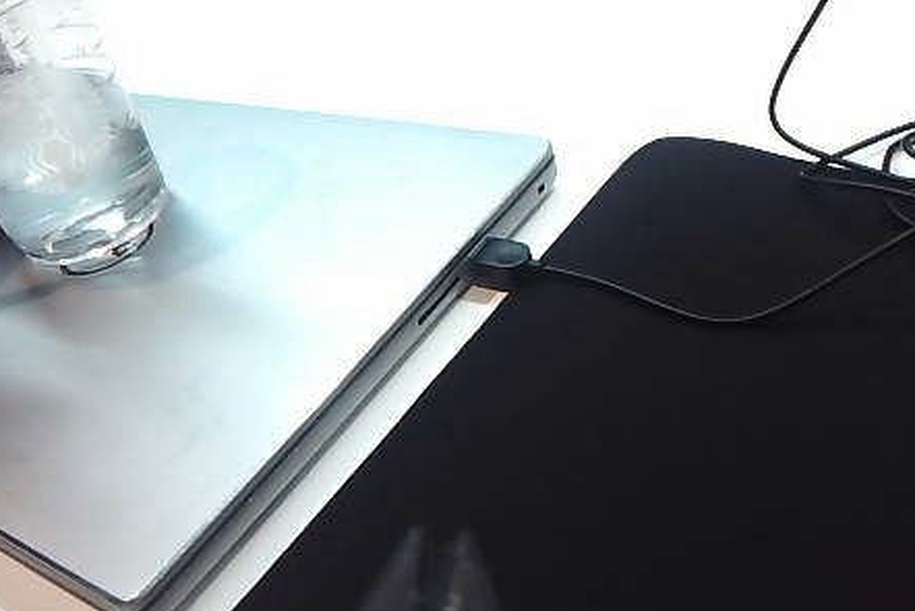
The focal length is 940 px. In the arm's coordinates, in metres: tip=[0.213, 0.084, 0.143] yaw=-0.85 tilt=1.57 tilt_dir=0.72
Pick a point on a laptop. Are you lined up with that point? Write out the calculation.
Laptop: at (253, 336)
Where the gripper would land, going straight down: below the picture
Error right in the picture ≈ -0.114 m
Error up in the picture ≈ 0.190 m
Picture right, in the arm's axes = (cos(yaw), sin(yaw)) = (cos(-0.85), sin(-0.85)) = (0.660, -0.751)
Picture up, in the arm's axes = (-sin(yaw), cos(yaw)) = (0.751, 0.660)
Move = error right * picture right + error up * picture up = -0.114 * (0.660, -0.751) + 0.190 * (0.751, 0.660) = (0.067, 0.211) m
New position = tip + move = (0.213, 0.084) + (0.067, 0.211) = (0.280, 0.295) m
Distance to move = sqrt(0.067^2 + 0.211^2) = 0.221 m
Lined up (within 0.02 m)? 0.221 >= 0.02, so no
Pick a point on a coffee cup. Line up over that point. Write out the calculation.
Coffee cup: at (34, 94)
Where the gripper would land, going straight down: below the picture
Error right in the picture ≈ -0.194 m
Error up in the picture ≈ 0.261 m
Picture right, in the arm's axes = (cos(yaw), sin(yaw)) = (cos(-0.85), sin(-0.85)) = (0.660, -0.751)
Picture up, in the arm's axes = (-sin(yaw), cos(yaw)) = (0.751, 0.660)
Move = error right * picture right + error up * picture up = -0.194 * (0.660, -0.751) + 0.261 * (0.751, 0.660) = (0.068, 0.318) m
New position = tip + move = (0.213, 0.084) + (0.068, 0.318) = (0.281, 0.402) m
Distance to move = sqrt(0.068^2 + 0.318^2) = 0.325 m
Lined up before moving (within 0.02 m)? 0.325 >= 0.02, so no
